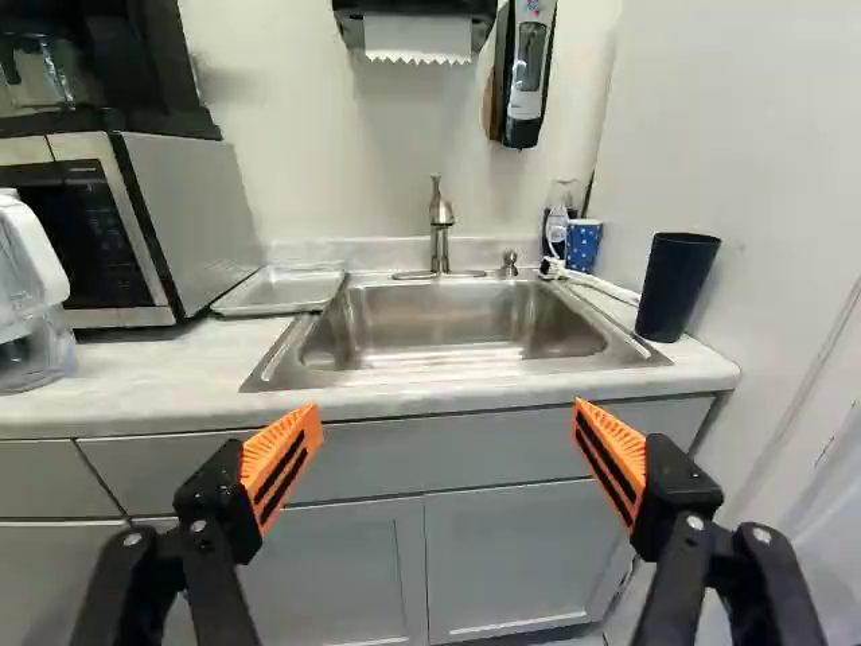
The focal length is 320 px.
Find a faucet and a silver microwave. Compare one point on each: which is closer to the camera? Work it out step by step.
Faucet: at (440, 211), depth ≈ 63.7 cm
Silver microwave: at (144, 216), depth ≈ 48.2 cm
Comparison: 48.2 < 63.7
Closer: silver microwave
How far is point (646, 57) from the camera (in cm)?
63.5
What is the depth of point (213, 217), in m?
0.661
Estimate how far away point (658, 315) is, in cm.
52.7
